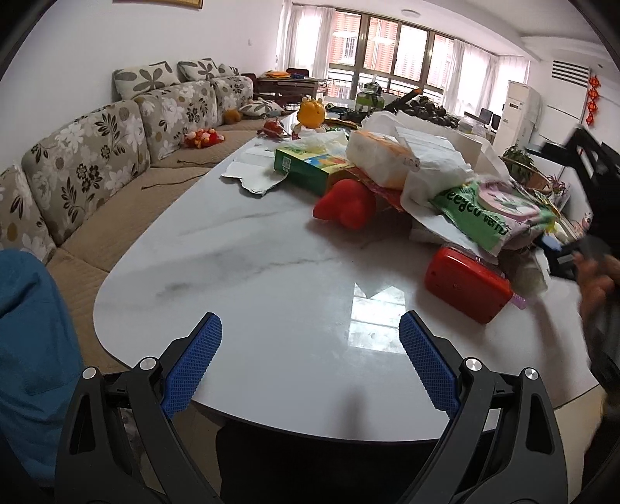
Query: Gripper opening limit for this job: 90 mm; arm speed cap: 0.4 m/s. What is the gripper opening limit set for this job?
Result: The gripper opening limit is 90 mm.
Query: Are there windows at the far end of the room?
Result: Yes, there are windows at the far end of the room.
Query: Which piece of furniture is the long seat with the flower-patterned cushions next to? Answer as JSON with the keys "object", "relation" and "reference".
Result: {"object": "sofa", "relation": "next to", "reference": "table"}
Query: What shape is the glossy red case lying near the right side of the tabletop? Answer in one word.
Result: Rectangular
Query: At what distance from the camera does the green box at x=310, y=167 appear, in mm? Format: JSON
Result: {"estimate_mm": 248}
